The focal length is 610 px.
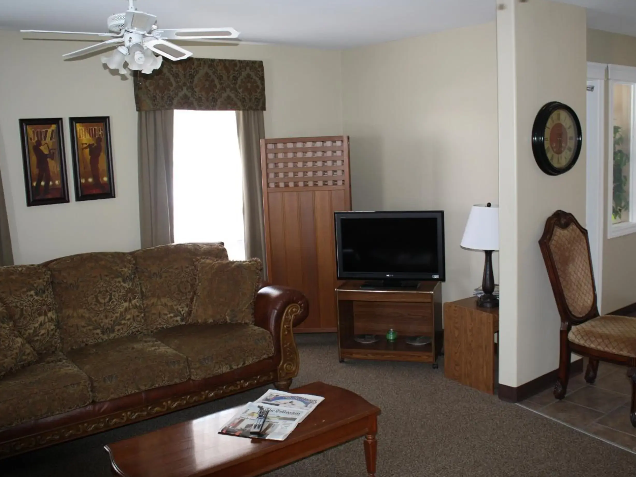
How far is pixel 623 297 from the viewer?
552 centimetres

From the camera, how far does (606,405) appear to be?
3.75 metres

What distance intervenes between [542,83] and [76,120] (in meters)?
3.28

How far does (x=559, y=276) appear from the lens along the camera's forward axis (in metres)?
3.74

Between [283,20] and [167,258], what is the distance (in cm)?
187

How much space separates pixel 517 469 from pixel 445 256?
2.03m

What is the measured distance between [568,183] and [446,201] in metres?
1.10

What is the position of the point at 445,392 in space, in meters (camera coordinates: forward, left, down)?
(4.09, -0.85, 1.03)

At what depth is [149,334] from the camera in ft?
13.7

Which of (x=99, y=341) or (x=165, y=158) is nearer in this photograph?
(x=99, y=341)

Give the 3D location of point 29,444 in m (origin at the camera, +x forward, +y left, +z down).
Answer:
(3.25, 1.49, 1.07)

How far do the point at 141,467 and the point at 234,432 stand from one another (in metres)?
0.42

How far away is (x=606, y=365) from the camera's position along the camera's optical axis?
442 centimetres

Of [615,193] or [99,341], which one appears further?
[615,193]

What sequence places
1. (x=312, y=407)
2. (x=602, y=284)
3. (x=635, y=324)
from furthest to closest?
(x=602, y=284), (x=635, y=324), (x=312, y=407)

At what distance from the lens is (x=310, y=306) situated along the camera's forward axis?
17.4ft

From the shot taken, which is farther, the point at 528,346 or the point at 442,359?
the point at 442,359

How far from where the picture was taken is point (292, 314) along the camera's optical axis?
163 inches

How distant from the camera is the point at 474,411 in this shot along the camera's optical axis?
12.4ft

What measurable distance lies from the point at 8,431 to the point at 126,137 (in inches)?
94.3

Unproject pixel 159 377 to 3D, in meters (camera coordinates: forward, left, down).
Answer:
(3.61, 0.92, 0.81)

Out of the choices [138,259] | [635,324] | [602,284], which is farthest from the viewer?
[602,284]

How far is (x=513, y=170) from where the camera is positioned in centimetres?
372
